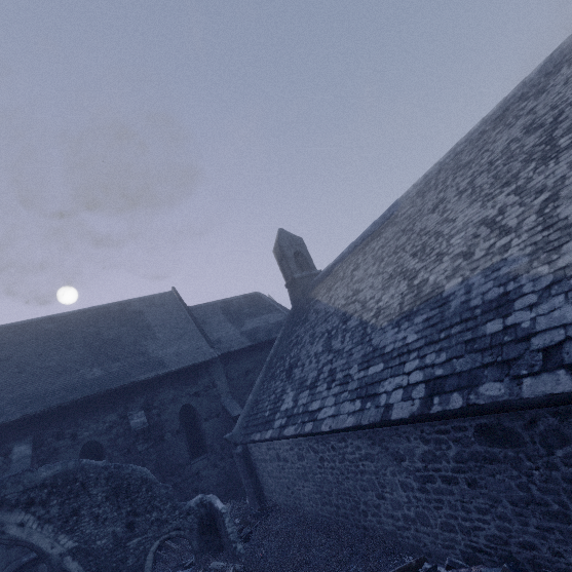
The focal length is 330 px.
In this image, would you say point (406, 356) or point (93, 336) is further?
point (93, 336)

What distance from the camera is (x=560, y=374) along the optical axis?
3955 mm

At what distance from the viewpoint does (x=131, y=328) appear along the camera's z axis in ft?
62.1

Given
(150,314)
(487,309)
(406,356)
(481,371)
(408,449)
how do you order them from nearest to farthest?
(481,371) → (487,309) → (408,449) → (406,356) → (150,314)

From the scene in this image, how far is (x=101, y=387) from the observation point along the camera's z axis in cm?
1478

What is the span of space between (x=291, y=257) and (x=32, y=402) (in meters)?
14.3

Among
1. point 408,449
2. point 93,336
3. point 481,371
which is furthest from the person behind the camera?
point 93,336

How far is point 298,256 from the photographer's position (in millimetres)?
20030

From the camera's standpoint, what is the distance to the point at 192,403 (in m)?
16.3

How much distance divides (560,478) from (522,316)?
2.09 meters

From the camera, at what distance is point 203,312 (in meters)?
22.1

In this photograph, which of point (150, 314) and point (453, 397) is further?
point (150, 314)

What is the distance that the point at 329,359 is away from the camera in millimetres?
10325

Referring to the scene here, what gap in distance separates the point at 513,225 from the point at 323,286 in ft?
32.6

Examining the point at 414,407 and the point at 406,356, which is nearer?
the point at 414,407

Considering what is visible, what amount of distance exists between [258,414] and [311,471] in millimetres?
4837

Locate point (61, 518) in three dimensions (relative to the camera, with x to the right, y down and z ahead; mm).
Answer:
(-6649, 6873, 9198)

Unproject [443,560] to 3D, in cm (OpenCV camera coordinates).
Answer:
(287, 505, 595)

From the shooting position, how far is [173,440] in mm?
15179

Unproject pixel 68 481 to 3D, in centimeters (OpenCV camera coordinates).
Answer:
(-669, 601, 961)

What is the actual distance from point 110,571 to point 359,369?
9395 millimetres

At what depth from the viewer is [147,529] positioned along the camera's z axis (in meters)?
9.77
